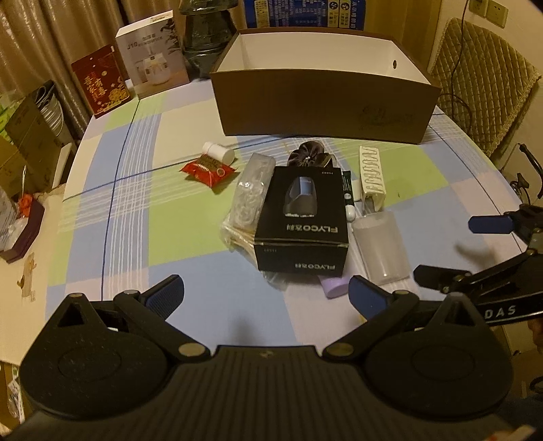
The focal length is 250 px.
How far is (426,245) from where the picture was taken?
265 mm

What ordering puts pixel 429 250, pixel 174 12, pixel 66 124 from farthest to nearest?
pixel 66 124 → pixel 174 12 → pixel 429 250

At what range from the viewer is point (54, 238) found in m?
0.638

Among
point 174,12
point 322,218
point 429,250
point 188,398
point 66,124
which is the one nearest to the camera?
point 188,398

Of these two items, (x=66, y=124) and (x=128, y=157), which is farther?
(x=66, y=124)

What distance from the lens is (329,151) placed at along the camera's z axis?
36.8 centimetres

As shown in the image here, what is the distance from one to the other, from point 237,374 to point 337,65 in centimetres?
59.8

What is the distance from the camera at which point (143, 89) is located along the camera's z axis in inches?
19.46

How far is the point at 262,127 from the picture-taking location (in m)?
0.380

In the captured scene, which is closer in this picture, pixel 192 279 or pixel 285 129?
pixel 192 279

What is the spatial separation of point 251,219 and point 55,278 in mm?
310

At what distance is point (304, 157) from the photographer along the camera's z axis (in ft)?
1.055

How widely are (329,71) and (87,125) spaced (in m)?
1.670

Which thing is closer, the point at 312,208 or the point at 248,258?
the point at 312,208

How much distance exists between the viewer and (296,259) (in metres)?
0.212

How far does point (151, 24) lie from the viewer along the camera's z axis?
0.375 metres

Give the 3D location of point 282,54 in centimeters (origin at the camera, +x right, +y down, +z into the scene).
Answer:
(3.5, -35.8, 47.8)

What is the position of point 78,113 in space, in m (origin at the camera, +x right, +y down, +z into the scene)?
(-1.202, -0.660, 1.185)

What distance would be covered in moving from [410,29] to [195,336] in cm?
112.7

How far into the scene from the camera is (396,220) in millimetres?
290

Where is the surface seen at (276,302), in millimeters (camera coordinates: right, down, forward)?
(10, 87, 247)

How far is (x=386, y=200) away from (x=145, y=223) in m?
0.324

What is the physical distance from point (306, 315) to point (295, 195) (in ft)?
0.396
